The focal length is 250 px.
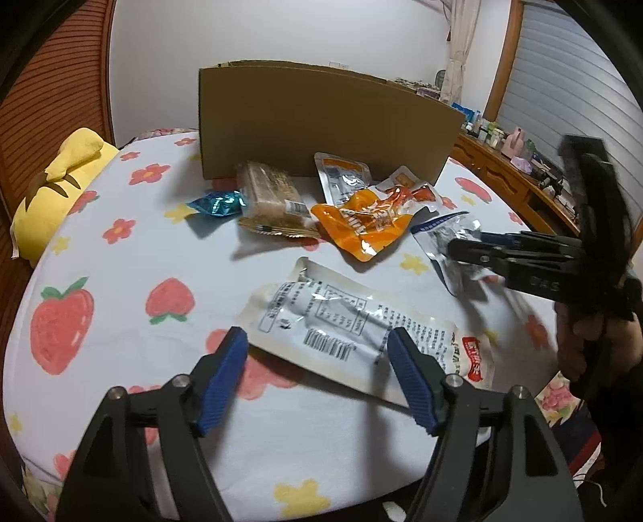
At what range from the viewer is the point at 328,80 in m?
0.179

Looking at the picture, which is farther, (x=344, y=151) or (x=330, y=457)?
(x=344, y=151)

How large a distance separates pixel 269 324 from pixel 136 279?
0.351ft

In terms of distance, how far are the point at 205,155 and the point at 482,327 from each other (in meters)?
0.300

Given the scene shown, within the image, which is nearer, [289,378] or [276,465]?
[276,465]

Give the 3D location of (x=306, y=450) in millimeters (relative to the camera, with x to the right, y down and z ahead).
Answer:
(-6, 90, 95)

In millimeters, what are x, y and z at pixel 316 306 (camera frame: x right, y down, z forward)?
(-1, 22, 132)

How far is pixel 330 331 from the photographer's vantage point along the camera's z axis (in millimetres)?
129

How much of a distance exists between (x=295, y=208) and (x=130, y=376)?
162 mm

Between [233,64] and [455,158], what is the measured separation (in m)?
1.537

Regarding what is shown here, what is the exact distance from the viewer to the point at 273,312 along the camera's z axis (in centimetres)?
13.0

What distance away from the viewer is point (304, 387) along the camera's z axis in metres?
0.119

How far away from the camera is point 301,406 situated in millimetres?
111

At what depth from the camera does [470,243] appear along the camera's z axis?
0.556 feet

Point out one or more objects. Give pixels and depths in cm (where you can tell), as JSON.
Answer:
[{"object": "strawberry-print tablecloth", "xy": [121, 281], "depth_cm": 13.6}, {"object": "long white snack packet", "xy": [354, 321], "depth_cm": 13.2}, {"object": "blue sweet", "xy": [217, 203], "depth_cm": 18.4}, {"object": "white-and-orange pouch", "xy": [342, 177], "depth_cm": 23.5}, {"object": "orange packet", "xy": [362, 225], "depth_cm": 19.9}, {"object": "yellow plush", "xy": [52, 189]}]

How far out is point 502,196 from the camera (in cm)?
105.8

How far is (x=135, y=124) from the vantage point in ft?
4.497

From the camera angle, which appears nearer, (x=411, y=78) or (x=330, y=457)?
(x=330, y=457)
